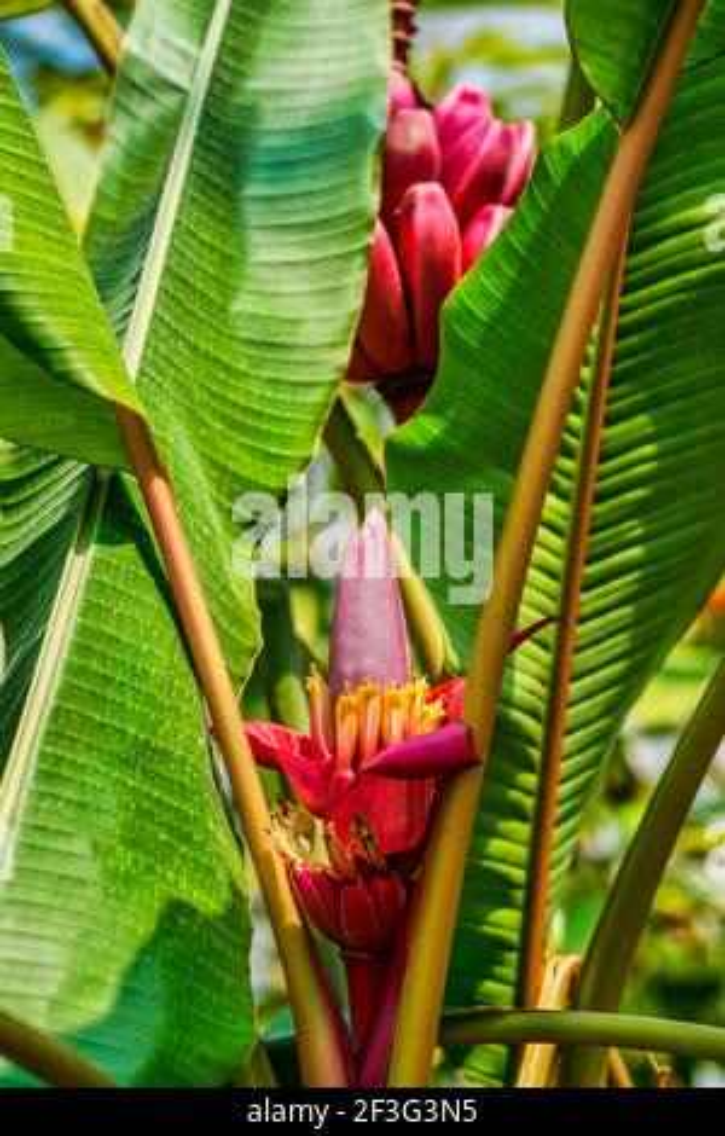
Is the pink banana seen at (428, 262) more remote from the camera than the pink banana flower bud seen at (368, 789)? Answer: Yep
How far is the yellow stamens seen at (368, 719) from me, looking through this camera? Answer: 1.07 m
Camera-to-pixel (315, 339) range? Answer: 1.31 m
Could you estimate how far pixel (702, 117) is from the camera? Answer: 1.22 m
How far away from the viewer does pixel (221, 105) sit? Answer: 1.43 m
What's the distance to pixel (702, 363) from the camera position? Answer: 1.24 m
